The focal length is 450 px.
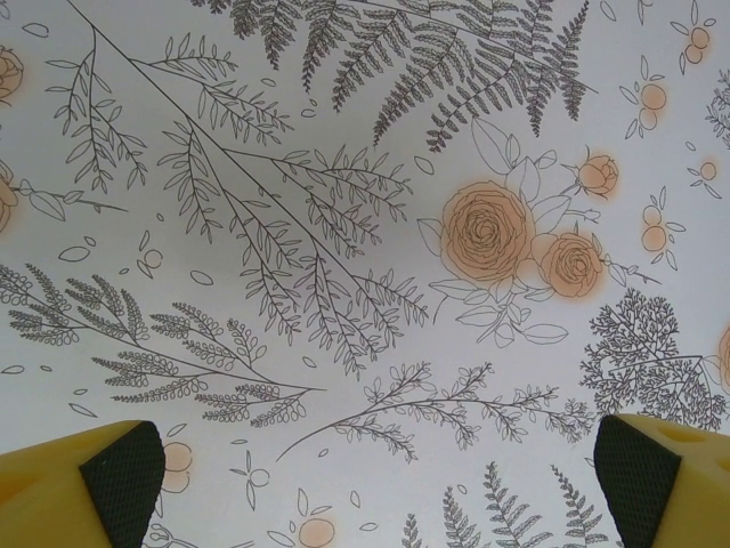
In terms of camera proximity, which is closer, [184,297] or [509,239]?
[184,297]

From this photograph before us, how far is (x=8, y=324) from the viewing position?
0.138 meters

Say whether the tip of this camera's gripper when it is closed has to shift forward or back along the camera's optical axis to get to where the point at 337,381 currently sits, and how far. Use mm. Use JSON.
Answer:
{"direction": "forward", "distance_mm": 69}

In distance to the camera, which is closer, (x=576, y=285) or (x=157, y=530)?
(x=157, y=530)

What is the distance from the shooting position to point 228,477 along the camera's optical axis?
15.4 centimetres

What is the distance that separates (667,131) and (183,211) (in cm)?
20.3

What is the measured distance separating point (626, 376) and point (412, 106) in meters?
0.145

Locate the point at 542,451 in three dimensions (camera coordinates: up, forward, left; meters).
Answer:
(-0.073, 0.182, -0.072)

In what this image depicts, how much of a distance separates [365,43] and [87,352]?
0.143m

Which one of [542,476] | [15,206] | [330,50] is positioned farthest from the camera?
[542,476]

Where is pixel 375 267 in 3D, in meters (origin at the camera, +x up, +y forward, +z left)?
(0.003, 0.165, -0.003)

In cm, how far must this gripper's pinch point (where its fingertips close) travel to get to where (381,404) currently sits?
7.4

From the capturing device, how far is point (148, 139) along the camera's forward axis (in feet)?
0.480

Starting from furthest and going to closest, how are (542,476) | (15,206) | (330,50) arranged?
1. (542,476)
2. (330,50)
3. (15,206)

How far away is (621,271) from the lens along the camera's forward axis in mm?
189

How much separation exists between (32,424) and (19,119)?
0.096 m

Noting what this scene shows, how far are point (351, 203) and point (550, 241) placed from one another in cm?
8.3

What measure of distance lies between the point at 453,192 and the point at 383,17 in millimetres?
69

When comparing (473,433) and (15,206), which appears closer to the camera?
(15,206)

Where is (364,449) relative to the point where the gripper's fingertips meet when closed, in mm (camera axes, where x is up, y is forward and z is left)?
(-31, 71, 3)

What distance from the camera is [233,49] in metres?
0.152

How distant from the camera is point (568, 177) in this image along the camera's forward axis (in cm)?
18.2

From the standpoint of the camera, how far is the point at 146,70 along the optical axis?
0.478 feet

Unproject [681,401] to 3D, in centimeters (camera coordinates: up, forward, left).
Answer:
(-5.7, 19.8, -14.1)

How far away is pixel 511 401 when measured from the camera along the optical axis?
0.585 feet

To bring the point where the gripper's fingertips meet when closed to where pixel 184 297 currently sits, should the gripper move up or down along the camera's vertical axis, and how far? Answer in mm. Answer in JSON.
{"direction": "up", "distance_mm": 27}

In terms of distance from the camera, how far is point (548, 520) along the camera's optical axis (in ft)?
0.602
